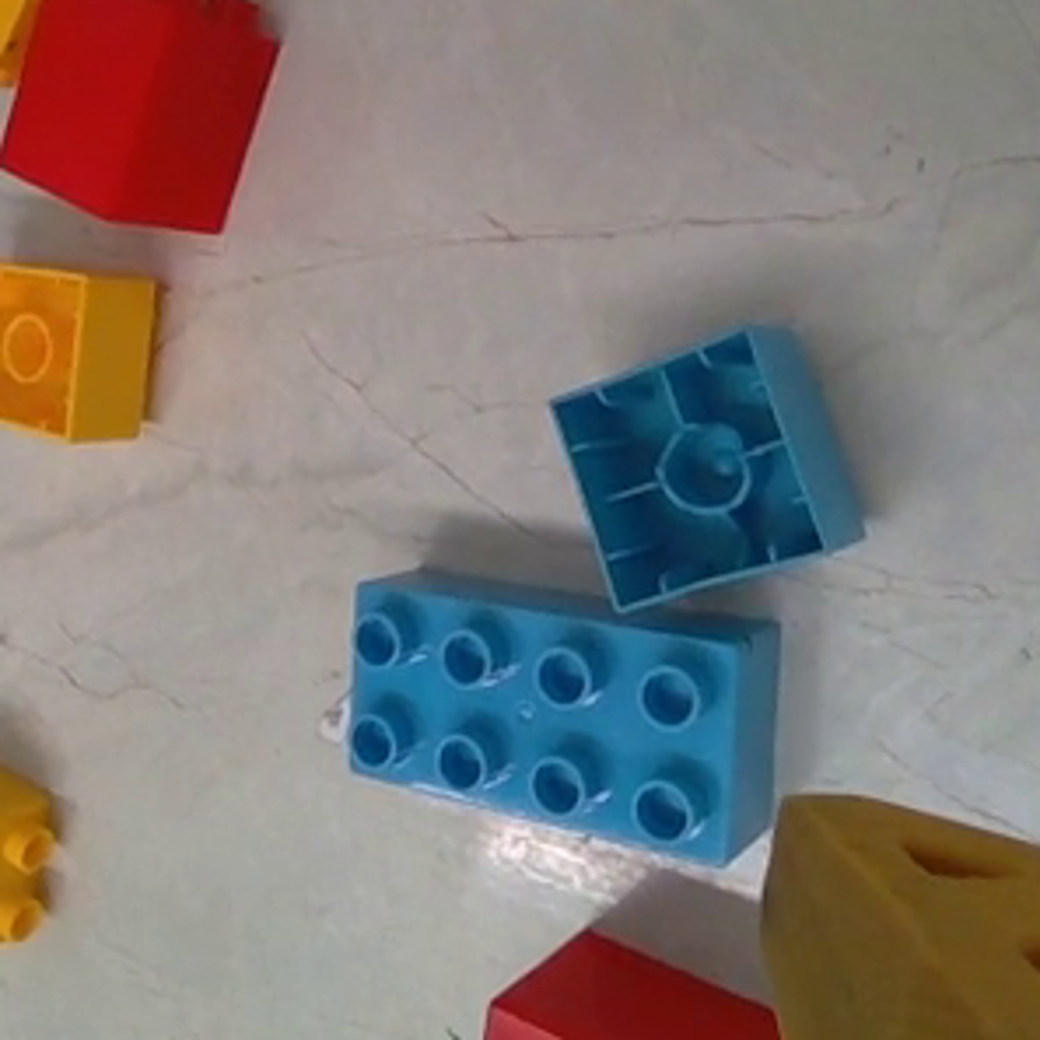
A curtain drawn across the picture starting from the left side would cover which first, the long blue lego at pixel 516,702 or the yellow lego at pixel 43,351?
The yellow lego
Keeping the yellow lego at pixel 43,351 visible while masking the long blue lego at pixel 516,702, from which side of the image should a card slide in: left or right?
Right
